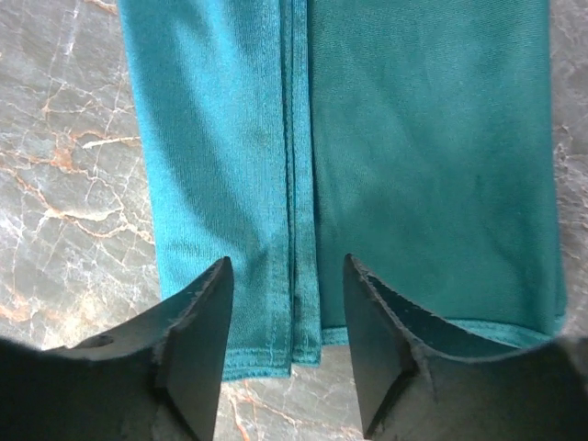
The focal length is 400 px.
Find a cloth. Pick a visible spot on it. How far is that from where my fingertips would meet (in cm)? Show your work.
Where the fingertips would meet: pixel (287, 266), depth: about 15.0 cm
Cloth: pixel (344, 117), depth: about 16.3 cm
Forward = object depth - fingertip depth = 16.3 - 15.0 = 1.3 cm
Right of the fingertips: about 2.3 cm
Down from the fingertips: about -6.0 cm
Total distance = sqrt(forward^2 + right^2 + down^2) = sqrt(1.3^2 + 2.3^2 + (-6.0)^2) = 6.6 cm
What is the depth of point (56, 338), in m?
0.205
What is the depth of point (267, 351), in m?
0.173
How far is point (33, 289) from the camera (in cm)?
20.1
